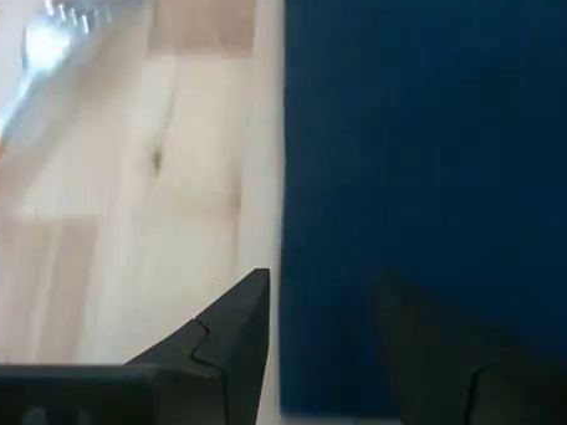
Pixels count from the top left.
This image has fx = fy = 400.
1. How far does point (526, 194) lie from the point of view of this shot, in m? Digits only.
0.136
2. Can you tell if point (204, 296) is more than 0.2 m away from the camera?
no
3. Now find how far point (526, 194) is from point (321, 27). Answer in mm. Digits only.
98
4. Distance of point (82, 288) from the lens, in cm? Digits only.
14.2
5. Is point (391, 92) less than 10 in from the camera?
yes
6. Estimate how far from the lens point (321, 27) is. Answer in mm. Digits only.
161
